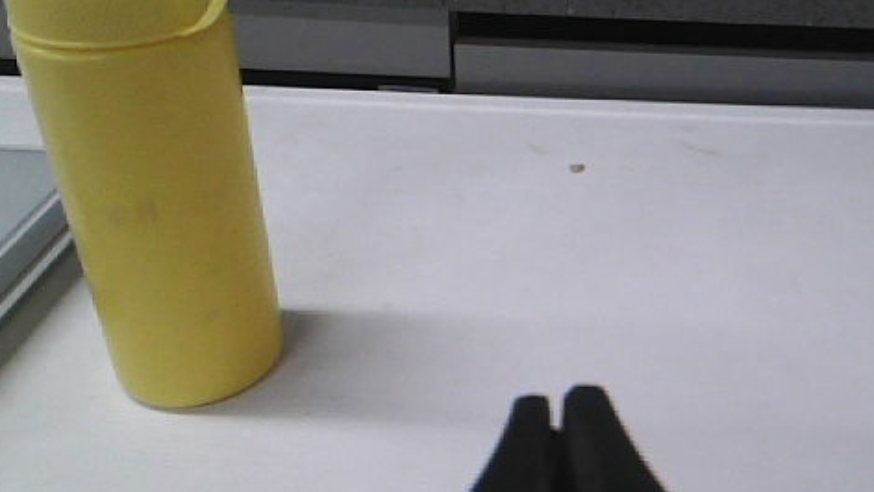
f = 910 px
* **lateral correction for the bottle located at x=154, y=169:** Left
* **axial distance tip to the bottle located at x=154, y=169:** 17.2 cm
